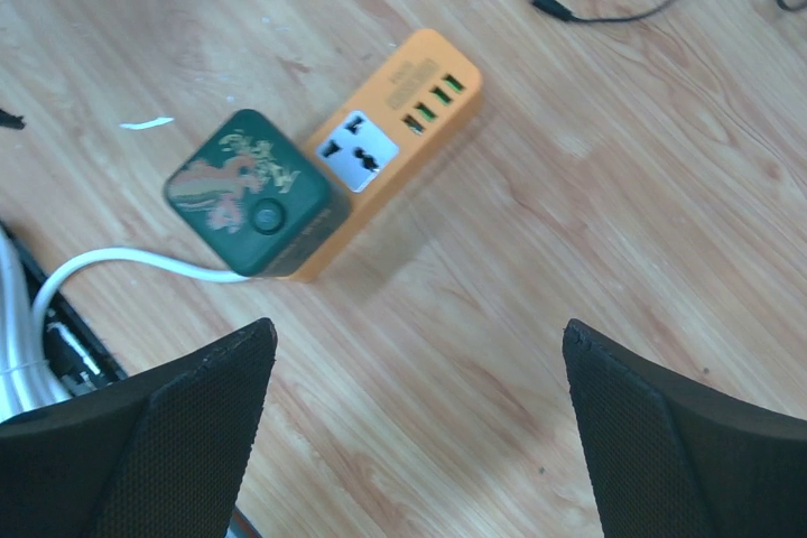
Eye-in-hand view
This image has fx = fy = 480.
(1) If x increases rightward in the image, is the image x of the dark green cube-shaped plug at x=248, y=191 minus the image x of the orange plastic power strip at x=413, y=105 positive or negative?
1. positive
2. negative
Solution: 2
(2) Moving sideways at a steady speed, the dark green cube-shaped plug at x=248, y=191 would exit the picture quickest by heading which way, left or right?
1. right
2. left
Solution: 2
